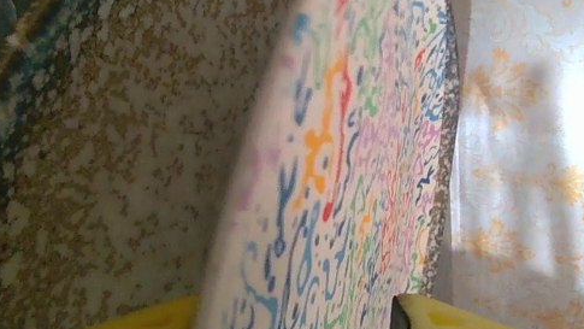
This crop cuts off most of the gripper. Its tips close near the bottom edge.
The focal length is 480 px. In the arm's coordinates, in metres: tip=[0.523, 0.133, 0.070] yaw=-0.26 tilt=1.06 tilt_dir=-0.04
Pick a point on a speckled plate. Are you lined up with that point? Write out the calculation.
Speckled plate: at (72, 217)
Where the gripper would land, going straight down: (153, 267)
Error right in the picture ≈ -0.019 m
Error up in the picture ≈ 0.021 m
Picture right, in the arm's axes = (cos(yaw), sin(yaw)) = (cos(-0.26), sin(-0.26)) = (0.966, -0.257)
Picture up, in the arm's axes = (-sin(yaw), cos(yaw)) = (0.257, 0.966)
Move = error right × picture right + error up × picture up = -0.019 × (0.966, -0.257) + 0.021 × (0.257, 0.966) = (-0.013, 0.025) m
Goal = tip + move = (0.523, 0.133) + (-0.013, 0.025) = (0.510, 0.158) m
Length of the move = √((-0.013)² + 0.025²) = 0.028 m
Lined up (within 0.02 m)? 0.028 ≥ 0.02, so no
